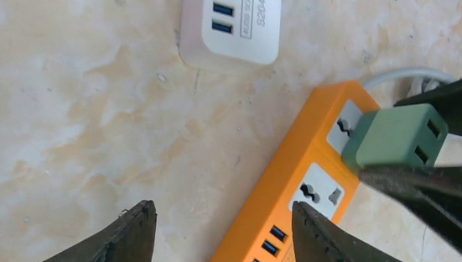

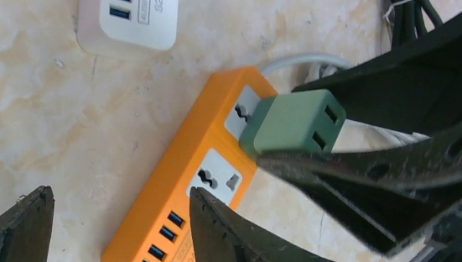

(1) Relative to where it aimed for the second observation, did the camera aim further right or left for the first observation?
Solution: Left
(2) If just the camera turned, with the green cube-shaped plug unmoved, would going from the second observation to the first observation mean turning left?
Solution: Yes
